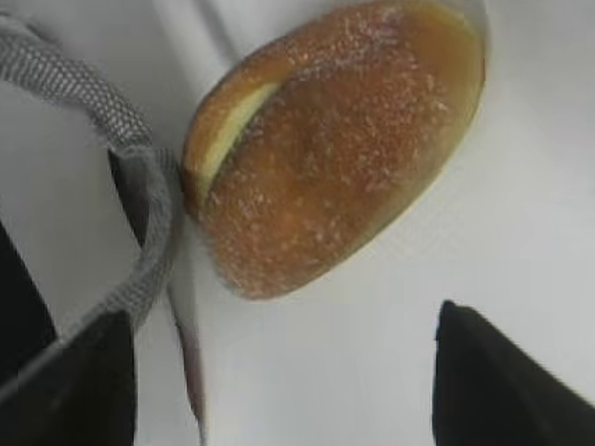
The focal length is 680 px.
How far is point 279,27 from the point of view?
25.5cm

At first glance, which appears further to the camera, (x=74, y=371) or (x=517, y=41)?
(x=517, y=41)

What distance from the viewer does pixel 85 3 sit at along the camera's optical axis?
0.32 meters

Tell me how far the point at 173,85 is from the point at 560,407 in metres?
0.24

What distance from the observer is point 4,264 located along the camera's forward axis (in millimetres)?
223

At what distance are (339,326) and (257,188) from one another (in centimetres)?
9.5

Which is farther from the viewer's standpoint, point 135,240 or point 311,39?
point 135,240

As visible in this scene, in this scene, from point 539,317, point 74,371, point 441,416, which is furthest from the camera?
point 539,317

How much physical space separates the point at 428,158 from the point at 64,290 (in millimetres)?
138

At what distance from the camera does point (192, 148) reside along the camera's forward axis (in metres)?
0.22

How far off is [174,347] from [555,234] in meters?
0.18

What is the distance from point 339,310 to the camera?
271mm

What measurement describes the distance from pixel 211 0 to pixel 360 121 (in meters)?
0.12

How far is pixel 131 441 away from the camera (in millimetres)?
120

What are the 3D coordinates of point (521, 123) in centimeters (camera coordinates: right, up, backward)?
(6.8, 3.0, -21.0)

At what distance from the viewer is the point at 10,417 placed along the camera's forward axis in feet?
0.27

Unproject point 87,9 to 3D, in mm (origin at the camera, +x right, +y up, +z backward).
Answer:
(-98, 100, -318)

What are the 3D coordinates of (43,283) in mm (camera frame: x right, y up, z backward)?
(-87, -21, -235)

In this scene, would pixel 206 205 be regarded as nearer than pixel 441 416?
No

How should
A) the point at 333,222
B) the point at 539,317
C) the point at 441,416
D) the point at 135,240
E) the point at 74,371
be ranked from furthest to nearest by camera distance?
the point at 135,240 → the point at 539,317 → the point at 333,222 → the point at 441,416 → the point at 74,371

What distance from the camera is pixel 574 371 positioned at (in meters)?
0.22

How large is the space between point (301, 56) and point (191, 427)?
0.20 m

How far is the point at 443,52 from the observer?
0.606ft
